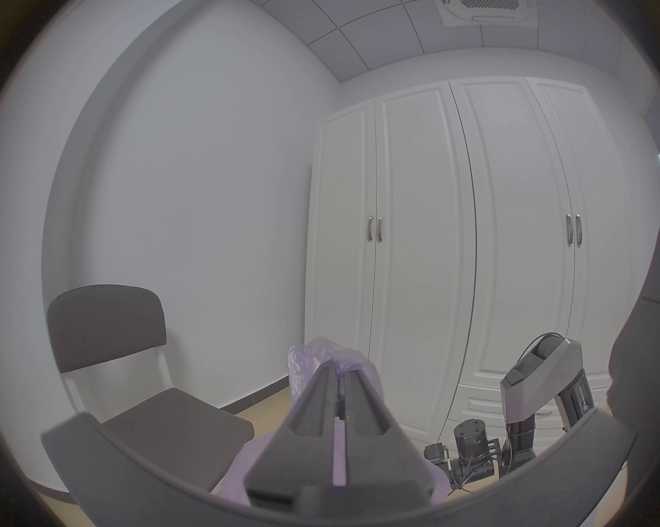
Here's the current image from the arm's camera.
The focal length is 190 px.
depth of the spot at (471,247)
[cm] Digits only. 56.9
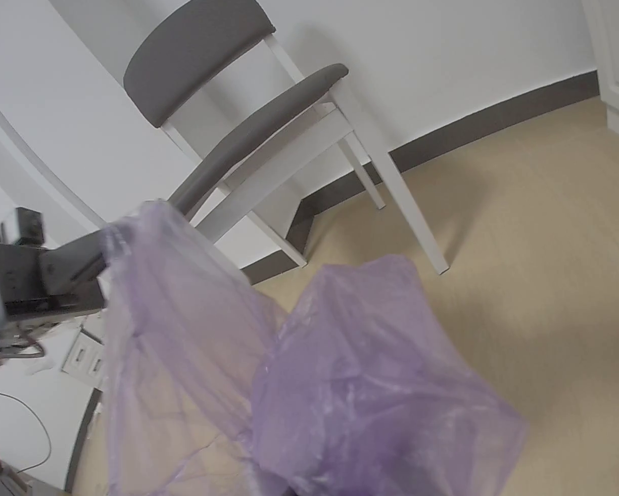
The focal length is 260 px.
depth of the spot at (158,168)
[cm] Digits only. 76.3
